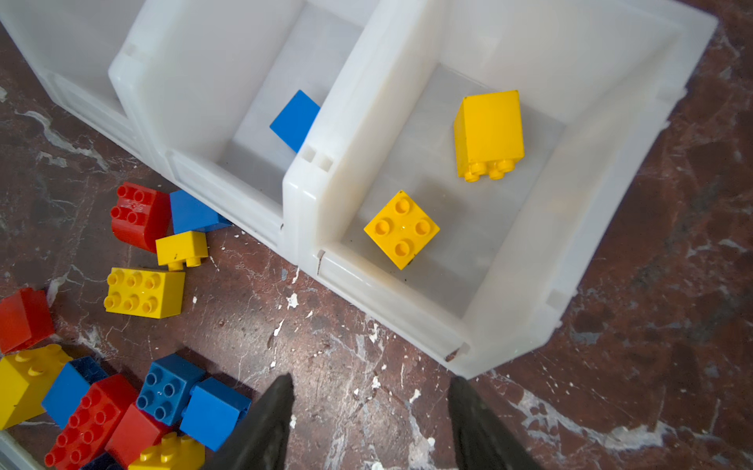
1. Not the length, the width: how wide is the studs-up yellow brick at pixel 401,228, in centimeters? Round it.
3 centimeters
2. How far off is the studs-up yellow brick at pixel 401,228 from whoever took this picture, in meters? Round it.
0.15 meters
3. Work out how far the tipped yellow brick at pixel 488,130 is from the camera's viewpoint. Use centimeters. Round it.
16 centimeters
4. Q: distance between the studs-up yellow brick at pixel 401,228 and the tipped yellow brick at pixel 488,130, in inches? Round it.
3 inches
